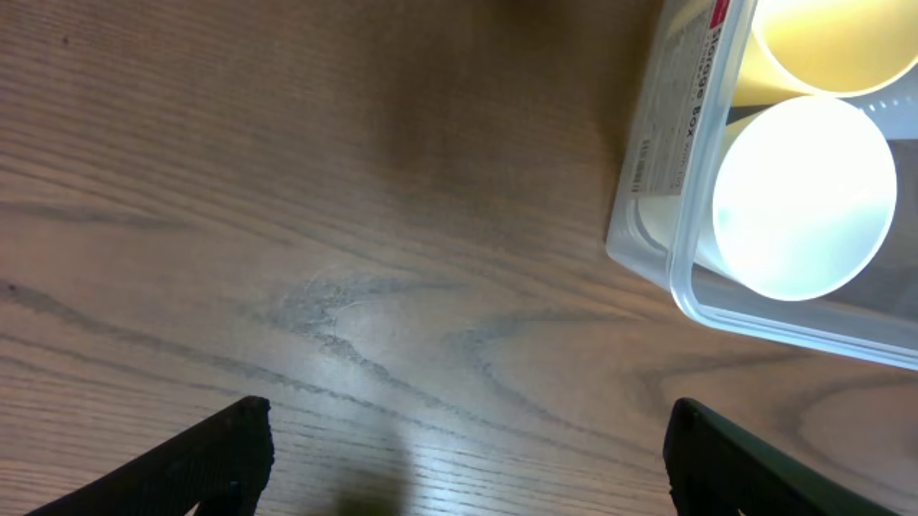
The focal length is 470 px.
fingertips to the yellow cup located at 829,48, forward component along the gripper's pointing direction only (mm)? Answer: The yellow cup located at 829,48 lies ahead of the gripper tips, along the gripper axis, by 141 mm.
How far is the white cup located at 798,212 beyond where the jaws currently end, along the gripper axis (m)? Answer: To be level with the white cup located at 798,212, the gripper must still advance 0.105 m.
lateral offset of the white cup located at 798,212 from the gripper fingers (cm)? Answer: Measured sideways from the fingers, the position of the white cup located at 798,212 is 13.5 cm right.
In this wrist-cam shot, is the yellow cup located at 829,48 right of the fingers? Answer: yes
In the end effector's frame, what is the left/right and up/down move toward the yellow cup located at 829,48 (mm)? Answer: The alignment correction needed for the yellow cup located at 829,48 in the tool frame is 153 mm right and 68 mm up.
